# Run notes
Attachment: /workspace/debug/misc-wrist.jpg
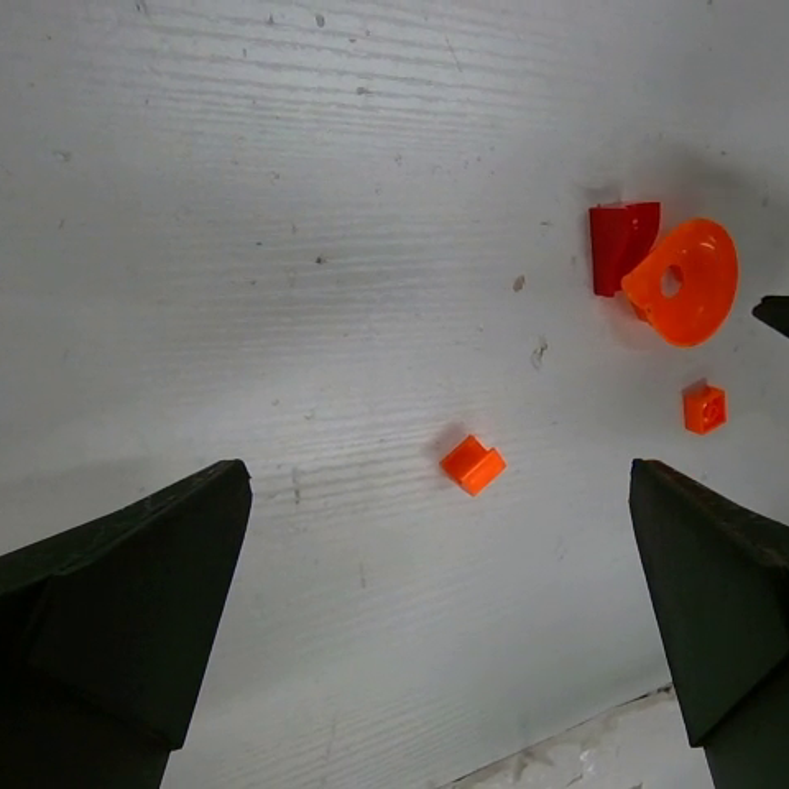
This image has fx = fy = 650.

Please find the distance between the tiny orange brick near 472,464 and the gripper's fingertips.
The straight-line distance between the gripper tips and the tiny orange brick near 472,464 is 2.7 in.
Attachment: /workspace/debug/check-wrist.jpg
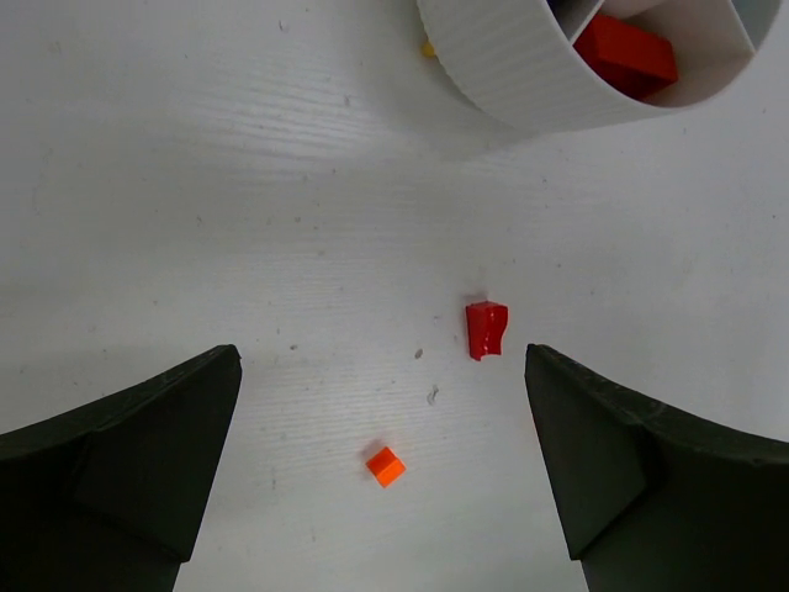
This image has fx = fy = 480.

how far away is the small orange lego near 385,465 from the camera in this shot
The distance between the lens and the small orange lego near 385,465 is 10.3 in.
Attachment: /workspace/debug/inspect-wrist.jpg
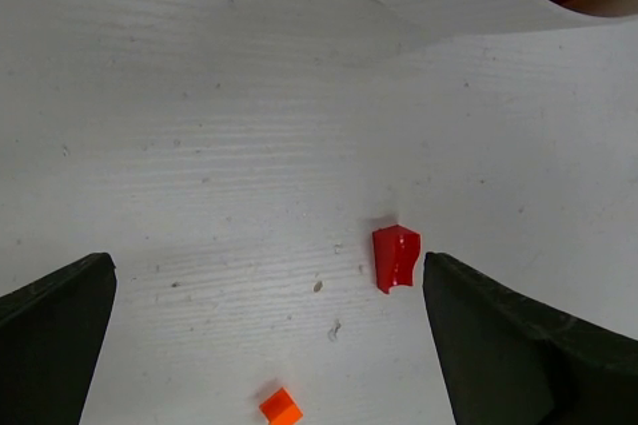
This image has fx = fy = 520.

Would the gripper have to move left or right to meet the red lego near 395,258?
In the photo, the red lego near 395,258 is found to the right of the gripper.
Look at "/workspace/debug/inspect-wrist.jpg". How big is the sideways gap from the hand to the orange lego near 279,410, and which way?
Laterally, the orange lego near 279,410 lies away from the gripper tips by 0.1 in to the right.
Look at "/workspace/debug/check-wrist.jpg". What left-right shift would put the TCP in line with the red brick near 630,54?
The off-center distance of the red brick near 630,54 from the gripper centerline is 4.1 in to the right.
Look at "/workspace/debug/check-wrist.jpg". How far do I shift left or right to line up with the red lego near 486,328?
The side offset from the fingertips to the red lego near 486,328 works out to 2.2 in to the right.
